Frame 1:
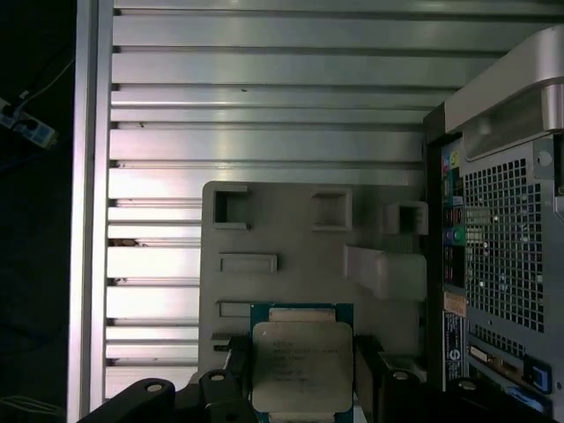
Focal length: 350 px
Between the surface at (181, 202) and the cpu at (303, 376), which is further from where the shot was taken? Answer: the surface at (181, 202)
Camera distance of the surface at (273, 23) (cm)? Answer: approximately 36 cm
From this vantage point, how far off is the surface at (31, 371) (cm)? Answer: approximately 114 cm
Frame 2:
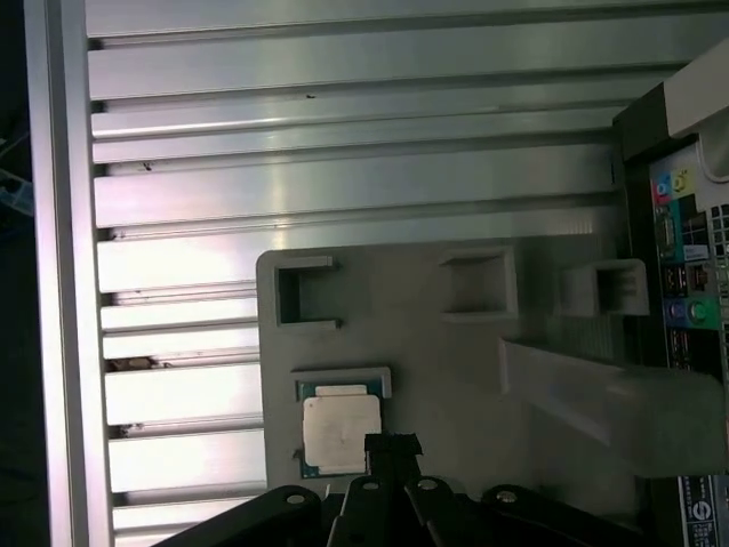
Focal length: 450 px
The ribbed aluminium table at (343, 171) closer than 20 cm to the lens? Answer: nope
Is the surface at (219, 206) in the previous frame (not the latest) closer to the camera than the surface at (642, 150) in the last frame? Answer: nope
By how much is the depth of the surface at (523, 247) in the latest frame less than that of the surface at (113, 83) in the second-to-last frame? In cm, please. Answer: 8 cm
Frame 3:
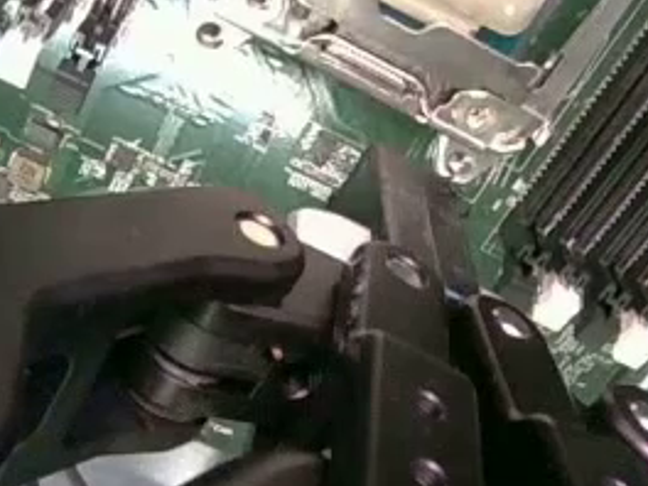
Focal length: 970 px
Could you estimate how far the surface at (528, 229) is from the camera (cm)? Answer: approximately 20 cm
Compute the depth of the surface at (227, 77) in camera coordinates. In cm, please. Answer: approximately 19 cm
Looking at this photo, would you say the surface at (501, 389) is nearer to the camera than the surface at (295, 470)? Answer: nope
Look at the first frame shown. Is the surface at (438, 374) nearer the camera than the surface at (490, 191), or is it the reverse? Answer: the surface at (490, 191)
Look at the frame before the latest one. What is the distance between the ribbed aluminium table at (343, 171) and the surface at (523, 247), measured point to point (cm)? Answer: approximately 12 cm
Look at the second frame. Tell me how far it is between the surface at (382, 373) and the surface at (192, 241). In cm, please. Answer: approximately 14 cm
